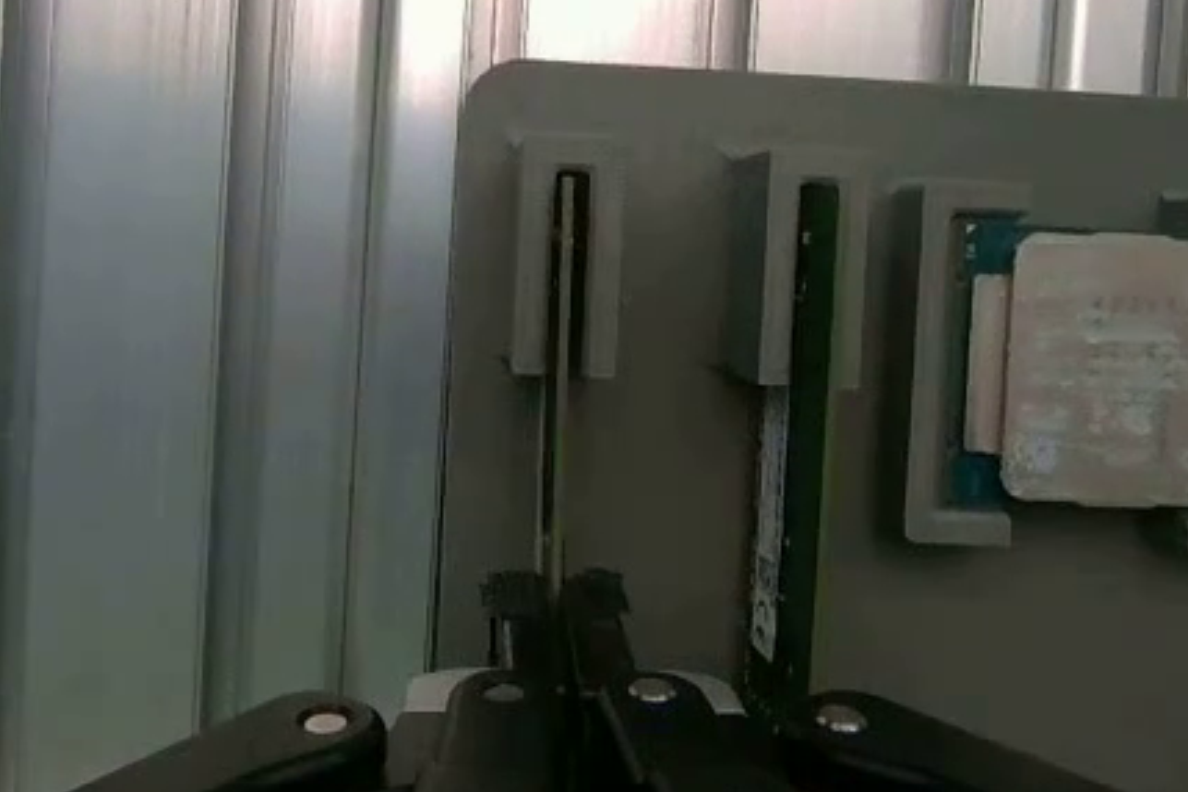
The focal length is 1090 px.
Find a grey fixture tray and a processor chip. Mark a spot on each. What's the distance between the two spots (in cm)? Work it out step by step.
Grey fixture tray: pixel (1056, 699), depth ≈ 18.5 cm
Processor chip: pixel (1111, 366), depth ≈ 17.2 cm
Difference in the image plane ≈ 5.8 cm
Depth difference = 18.5 − 17.2 = 1.3 cm
Distance = √(difference in the image plane² + depth difference²) = √(5.8² + 1.3²) = 5.9 cm
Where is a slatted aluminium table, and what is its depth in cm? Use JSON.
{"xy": [34, 283], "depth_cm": 18.8}
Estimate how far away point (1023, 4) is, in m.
0.19
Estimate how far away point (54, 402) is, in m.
0.19
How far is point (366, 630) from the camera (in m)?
0.19
